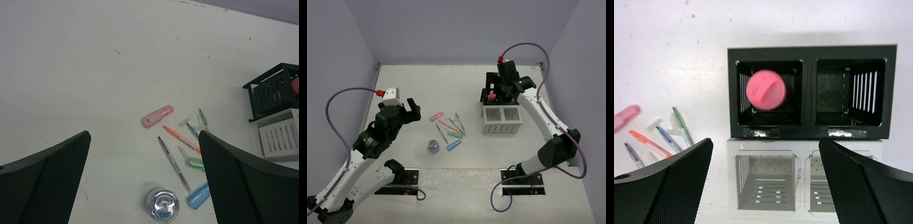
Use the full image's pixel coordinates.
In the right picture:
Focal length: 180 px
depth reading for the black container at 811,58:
20 cm
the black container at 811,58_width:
10 cm
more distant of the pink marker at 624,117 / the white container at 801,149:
the pink marker
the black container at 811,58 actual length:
19 cm
